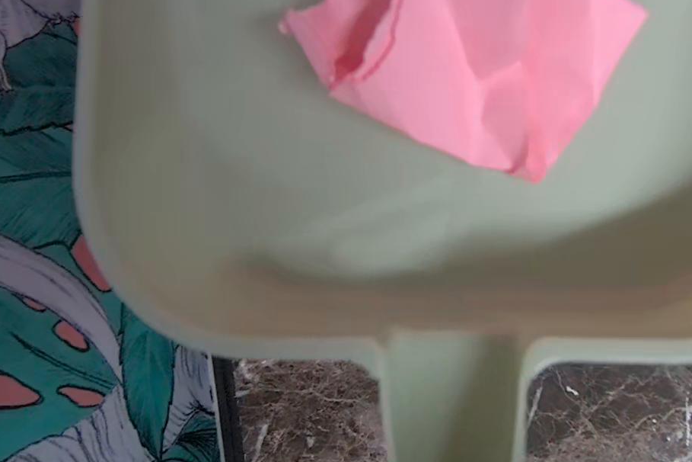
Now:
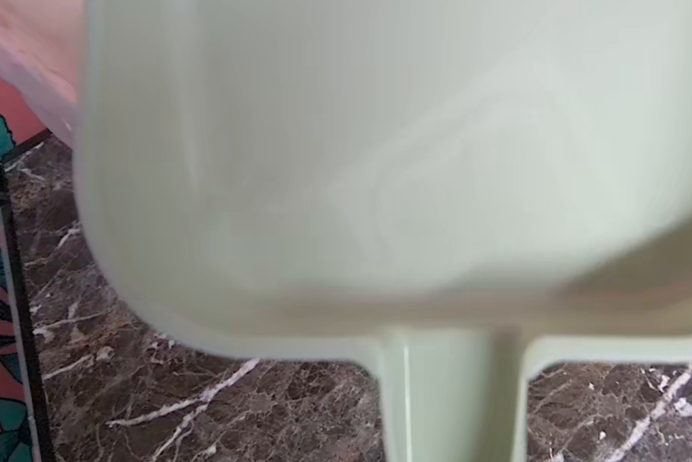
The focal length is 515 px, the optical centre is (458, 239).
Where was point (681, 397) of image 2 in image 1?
out of view
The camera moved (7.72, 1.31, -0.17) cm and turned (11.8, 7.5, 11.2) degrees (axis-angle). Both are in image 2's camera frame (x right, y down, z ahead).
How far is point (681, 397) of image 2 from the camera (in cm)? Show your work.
In image 1: out of view, so can't triangulate
Estimated depth ≈ 36.0 cm
